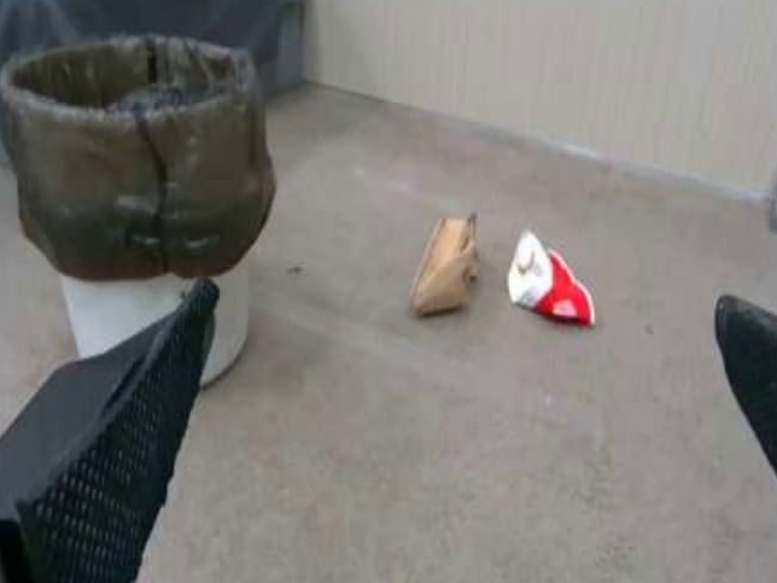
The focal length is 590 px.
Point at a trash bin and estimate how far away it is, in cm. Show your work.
Position in the image: (139, 187)
Opposite edges: (22, 228), (273, 194)
Apparent size = sqrt((273 - 22)**2 + (228 - 194)**2) = 253 px
Actual size ~ 25.4 cm
Distance = focal length * actual size / apparent size = 590 * 25.4 / 253 = 59.2 cm
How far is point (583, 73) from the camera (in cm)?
138.0
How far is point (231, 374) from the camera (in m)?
0.724
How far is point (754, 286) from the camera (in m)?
1.010
